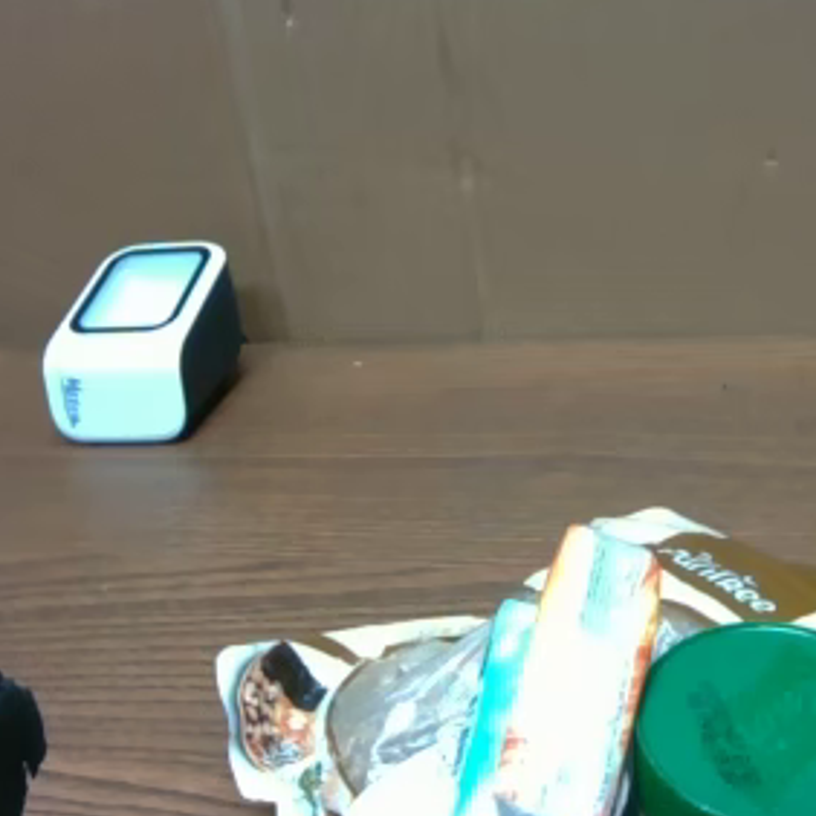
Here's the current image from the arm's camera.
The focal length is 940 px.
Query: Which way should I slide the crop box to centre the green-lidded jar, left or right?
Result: right
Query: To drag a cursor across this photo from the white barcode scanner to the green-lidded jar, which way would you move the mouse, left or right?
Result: right
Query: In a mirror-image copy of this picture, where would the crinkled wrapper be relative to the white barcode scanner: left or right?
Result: left
